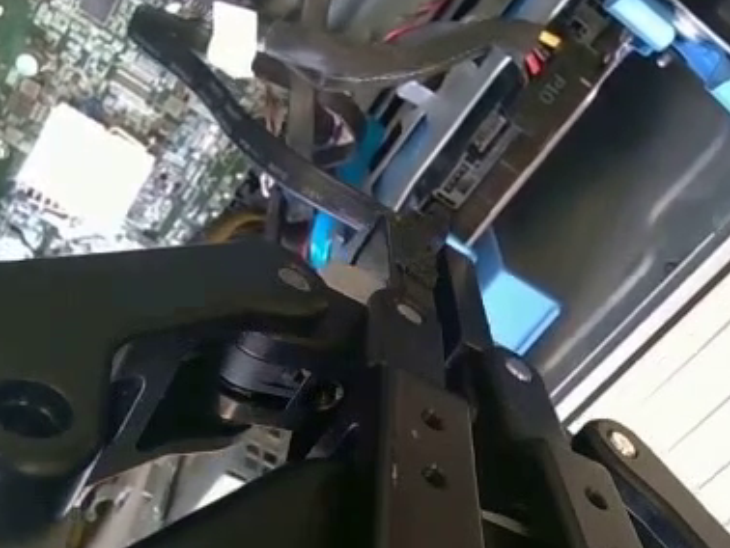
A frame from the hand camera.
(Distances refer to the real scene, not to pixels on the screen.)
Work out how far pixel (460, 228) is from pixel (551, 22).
Straight line: 5.5 cm.
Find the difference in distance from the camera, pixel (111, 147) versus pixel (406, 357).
Around 21.2 cm deeper.
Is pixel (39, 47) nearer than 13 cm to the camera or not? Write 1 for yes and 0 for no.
0
